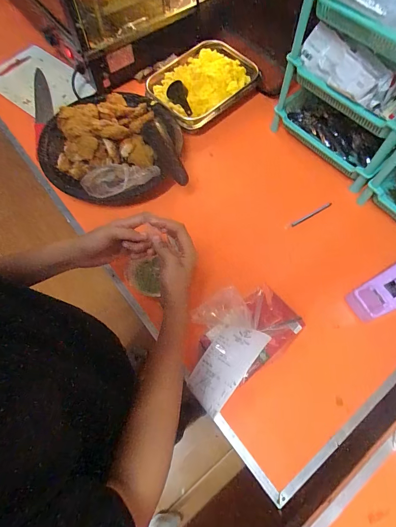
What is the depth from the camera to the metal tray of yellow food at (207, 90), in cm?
86.5
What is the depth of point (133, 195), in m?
0.705
